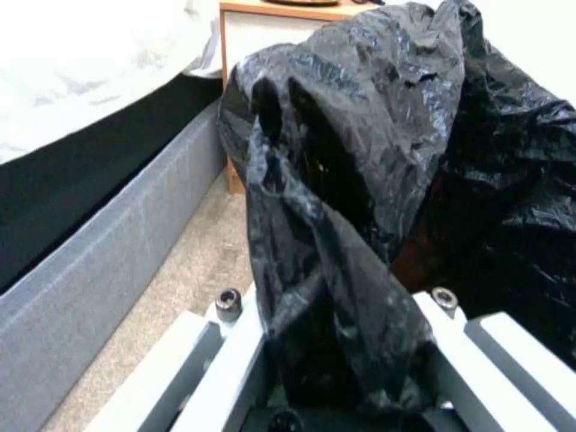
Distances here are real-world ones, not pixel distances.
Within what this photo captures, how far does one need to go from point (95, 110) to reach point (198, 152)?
39.7 cm

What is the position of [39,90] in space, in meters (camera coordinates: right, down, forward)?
(-0.338, -0.128, 0.398)

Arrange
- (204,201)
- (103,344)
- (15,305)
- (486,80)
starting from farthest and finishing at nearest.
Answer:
1. (204,201)
2. (103,344)
3. (15,305)
4. (486,80)

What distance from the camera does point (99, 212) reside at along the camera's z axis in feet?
1.881

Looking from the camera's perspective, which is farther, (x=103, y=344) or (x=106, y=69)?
(x=103, y=344)

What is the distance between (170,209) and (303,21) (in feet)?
1.595

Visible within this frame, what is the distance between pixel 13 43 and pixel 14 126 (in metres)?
0.077

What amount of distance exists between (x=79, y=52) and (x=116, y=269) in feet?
1.031

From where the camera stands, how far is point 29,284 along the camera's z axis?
45.3 centimetres

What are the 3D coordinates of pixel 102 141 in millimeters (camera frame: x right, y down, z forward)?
(-355, -106, 562)

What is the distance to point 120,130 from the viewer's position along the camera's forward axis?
1.976ft

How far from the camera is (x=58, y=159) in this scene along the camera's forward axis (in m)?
0.477

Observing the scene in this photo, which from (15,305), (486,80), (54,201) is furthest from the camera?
(54,201)

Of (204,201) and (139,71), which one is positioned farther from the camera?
(204,201)

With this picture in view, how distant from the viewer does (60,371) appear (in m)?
0.503

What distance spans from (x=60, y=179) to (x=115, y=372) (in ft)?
0.942

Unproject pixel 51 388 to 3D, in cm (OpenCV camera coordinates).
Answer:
(-39.9, 22.1, 49.2)

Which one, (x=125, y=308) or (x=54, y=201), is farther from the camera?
(x=125, y=308)

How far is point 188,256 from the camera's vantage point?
0.786 metres

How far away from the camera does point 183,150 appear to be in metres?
0.799

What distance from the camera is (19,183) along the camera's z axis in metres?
0.425

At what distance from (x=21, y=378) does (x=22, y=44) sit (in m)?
0.364

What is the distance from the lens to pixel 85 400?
522 mm
